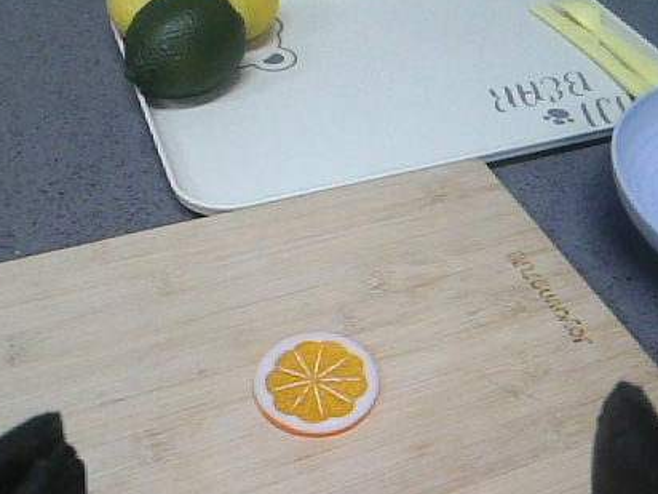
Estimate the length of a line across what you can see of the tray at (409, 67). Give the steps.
Real span ≈ 32.2 cm
Edge pixels: (146, 116), (561, 38)
Span in the image = √((561 - 146)² + (116 - 38)²) = 422 px
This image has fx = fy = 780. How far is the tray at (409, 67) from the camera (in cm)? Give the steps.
Depth = focal length × real span / span in the image = 780 × 32.2 / 422 = 59.5 cm
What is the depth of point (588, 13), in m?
0.628
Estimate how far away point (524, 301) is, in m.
0.399
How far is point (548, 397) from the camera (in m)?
0.358
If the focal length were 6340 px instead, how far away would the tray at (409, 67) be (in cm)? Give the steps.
Depth = focal length × real span / span in the image = 6340 × 32.2 / 422 = 483.8 cm
